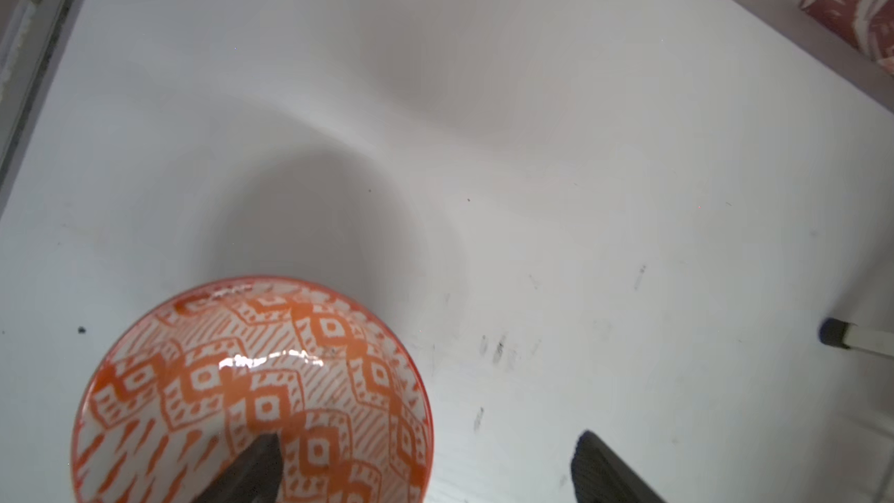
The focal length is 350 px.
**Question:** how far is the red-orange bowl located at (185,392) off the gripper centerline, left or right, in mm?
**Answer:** 83 millimetres left

